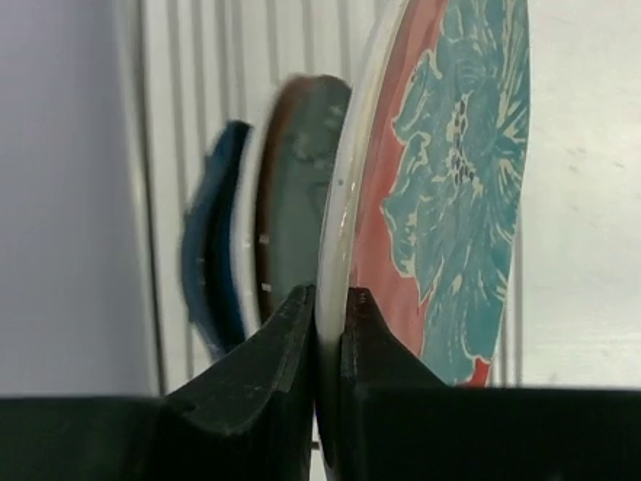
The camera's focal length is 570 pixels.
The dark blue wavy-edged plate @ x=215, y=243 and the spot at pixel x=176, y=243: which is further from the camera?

spot at pixel x=176, y=243

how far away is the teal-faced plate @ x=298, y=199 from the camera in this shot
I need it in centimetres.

30.5

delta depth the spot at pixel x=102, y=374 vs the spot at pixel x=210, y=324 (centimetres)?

17.5

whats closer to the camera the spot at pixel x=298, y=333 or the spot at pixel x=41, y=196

spot at pixel x=298, y=333

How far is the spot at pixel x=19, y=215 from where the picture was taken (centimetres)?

44.7

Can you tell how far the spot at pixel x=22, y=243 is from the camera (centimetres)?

44.8

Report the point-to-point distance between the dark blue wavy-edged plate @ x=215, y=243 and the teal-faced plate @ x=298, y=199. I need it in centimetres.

6.8

